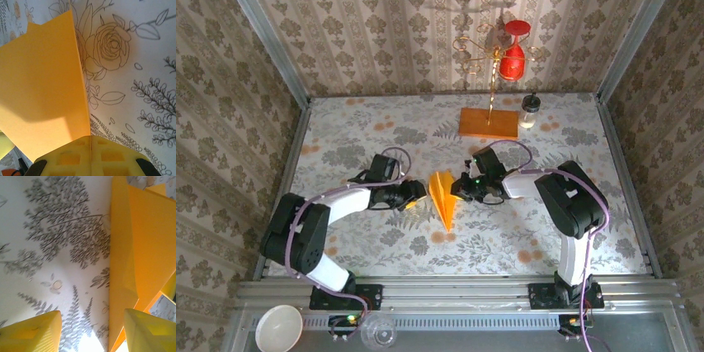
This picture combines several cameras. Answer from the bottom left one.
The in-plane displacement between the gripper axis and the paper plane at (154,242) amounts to 5 cm right and 4 cm up.
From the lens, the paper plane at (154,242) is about 11 cm away.
